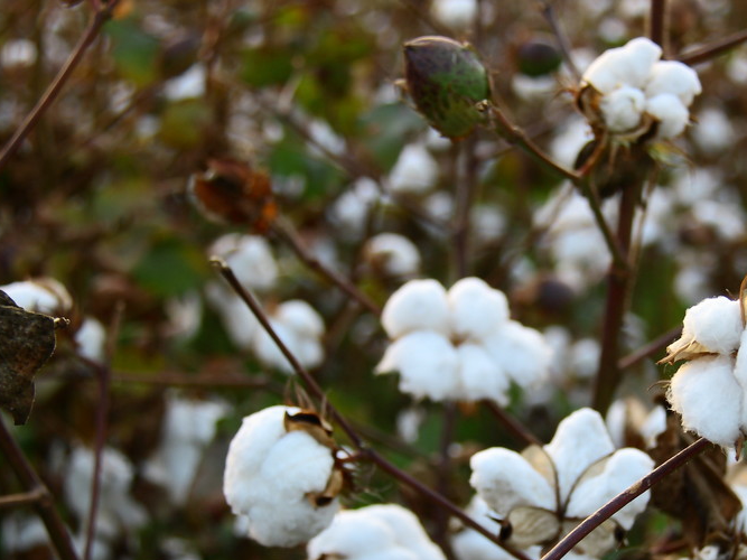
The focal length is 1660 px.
which is deeper the spot at (735,392) or the white cotton boll seen at (278,478)

The white cotton boll seen at (278,478)

What's the 3D distance the white cotton boll seen at (278,478) to the thin branch seen at (596,520)?

~129mm

Next: the spot at (320,559) or the thin branch seen at (596,520), which is closer to the camera?

The thin branch seen at (596,520)

Which has the lower depth value, the spot at (731,369) or the spot at (571,487)?

The spot at (731,369)

I'm wondering how far the spot at (735,392) is from the spot at (320,559).

~224mm

